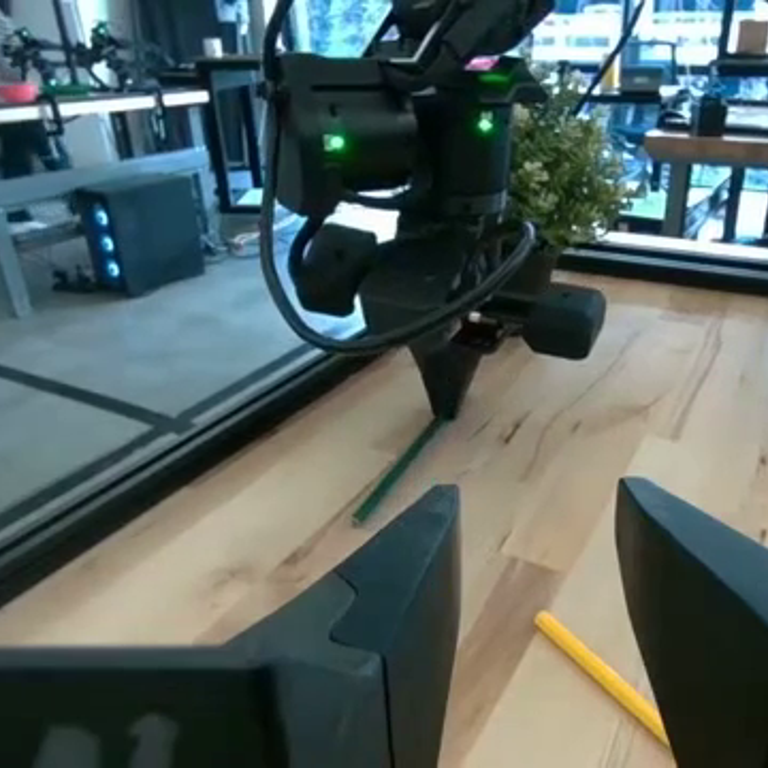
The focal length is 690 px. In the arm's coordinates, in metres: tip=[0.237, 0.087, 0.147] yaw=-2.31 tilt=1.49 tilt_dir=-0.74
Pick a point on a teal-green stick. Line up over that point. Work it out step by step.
Teal-green stick: at (397, 470)
Where the gripper would land: below the image
Offset right in the image ≈ -0.053 m
Offset up in the image ≈ 0.269 m
Image right, in the arm's axes = (cos(yaw), sin(yaw)) = (cos(-2.31), sin(-2.31)) = (-0.674, -0.739)
Image up, in the arm's axes = (-sin(yaw), cos(yaw)) = (0.739, -0.674)
Move = offset right × image right + offset up × image up = -0.053 × (-0.674, -0.739) + 0.269 × (0.739, -0.674) = (0.235, -0.142) m
Goal = tip + move = (0.237, 0.087) + (0.235, -0.142) = (0.472, -0.055) m
Length of the move = √(0.235² + (-0.142)²) = 0.275 m
Lined up already (within 0.02 m)? 0.275 ≥ 0.02, so no
